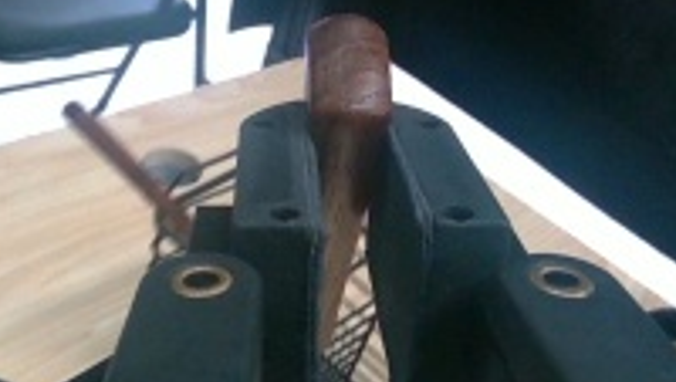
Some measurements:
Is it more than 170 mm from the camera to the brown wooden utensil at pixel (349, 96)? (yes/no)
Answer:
No
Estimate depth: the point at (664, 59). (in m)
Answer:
1.312 m
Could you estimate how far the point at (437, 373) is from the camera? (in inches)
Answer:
3.3 in
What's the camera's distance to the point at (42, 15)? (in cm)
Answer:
102.1 cm
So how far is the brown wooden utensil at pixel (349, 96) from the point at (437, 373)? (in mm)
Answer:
37 mm
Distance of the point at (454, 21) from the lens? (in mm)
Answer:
1611 mm
